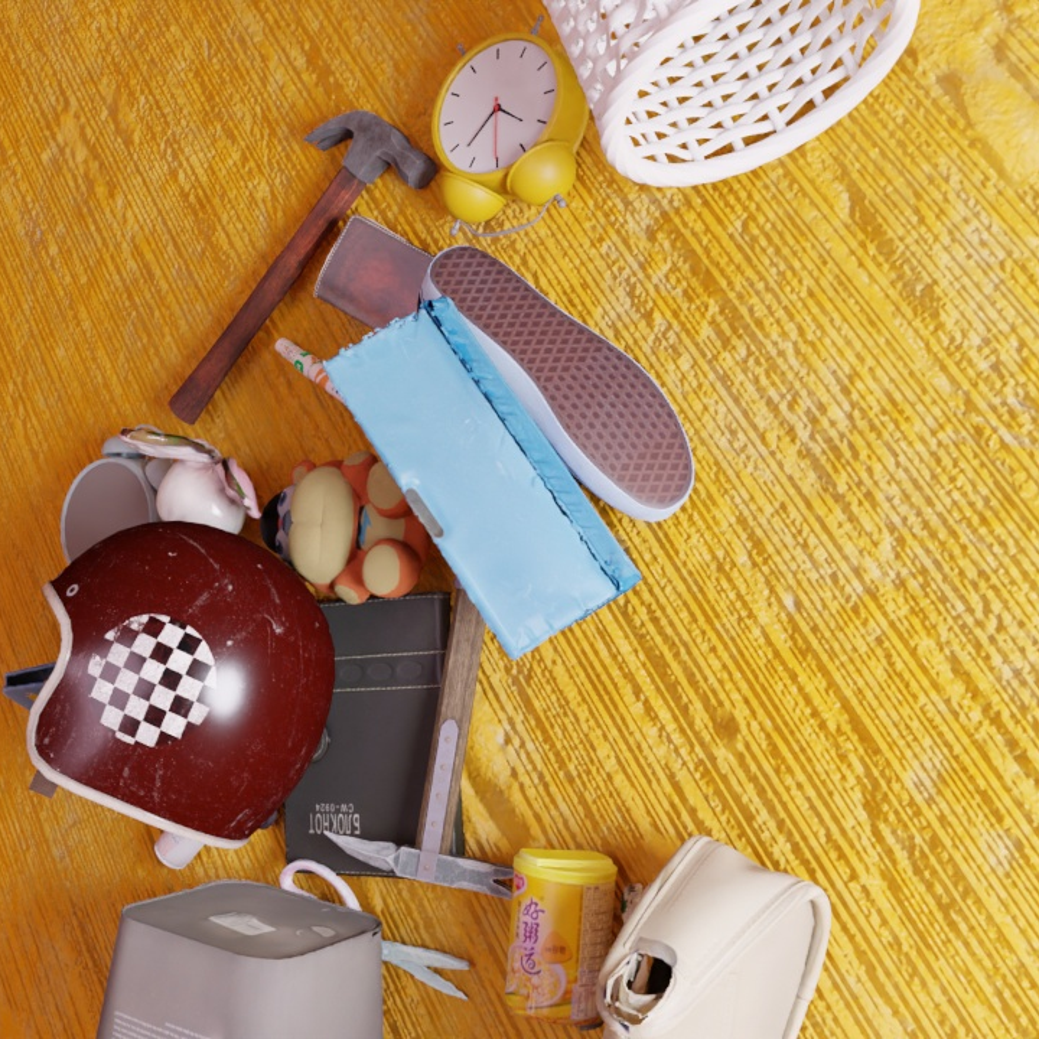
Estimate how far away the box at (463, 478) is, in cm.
87.2
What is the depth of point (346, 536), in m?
0.94
